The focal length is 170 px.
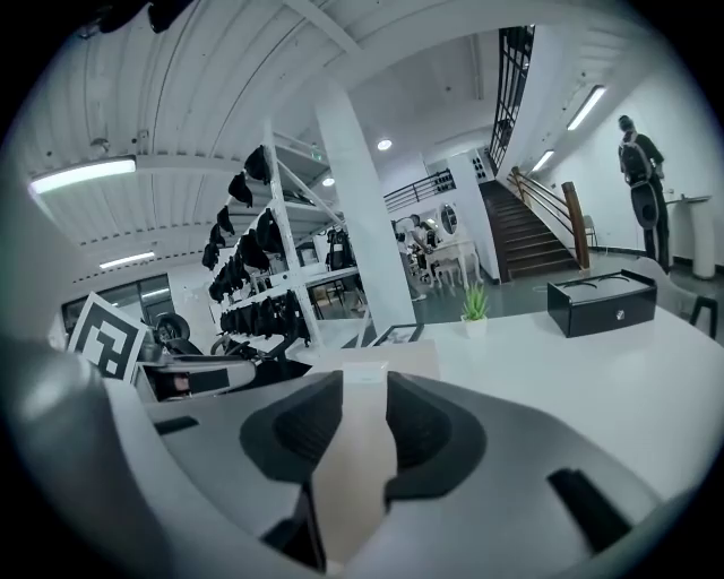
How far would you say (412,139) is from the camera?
168.35 inches

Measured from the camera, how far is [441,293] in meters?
2.794

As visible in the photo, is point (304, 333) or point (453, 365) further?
point (304, 333)

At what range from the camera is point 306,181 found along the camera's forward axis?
1.277 metres

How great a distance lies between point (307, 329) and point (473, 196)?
3.084 meters

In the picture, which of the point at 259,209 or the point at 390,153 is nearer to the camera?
the point at 259,209

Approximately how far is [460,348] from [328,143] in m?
1.469

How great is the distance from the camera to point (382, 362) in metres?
0.268

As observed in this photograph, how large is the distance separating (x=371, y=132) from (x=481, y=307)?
5780mm

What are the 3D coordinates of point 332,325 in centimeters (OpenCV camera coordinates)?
(-28.5, 30.0, 143.7)

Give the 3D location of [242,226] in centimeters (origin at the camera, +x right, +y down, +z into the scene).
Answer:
(-134.0, -69.7, 157.3)

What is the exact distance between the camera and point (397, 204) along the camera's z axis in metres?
5.526

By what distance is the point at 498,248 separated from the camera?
2.136 metres

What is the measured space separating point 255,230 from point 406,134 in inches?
227.13

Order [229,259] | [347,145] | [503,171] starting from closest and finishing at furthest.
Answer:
[347,145]
[229,259]
[503,171]

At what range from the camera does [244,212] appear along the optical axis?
134.8 centimetres

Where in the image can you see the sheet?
[351,457]

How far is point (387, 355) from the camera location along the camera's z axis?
30.2 centimetres
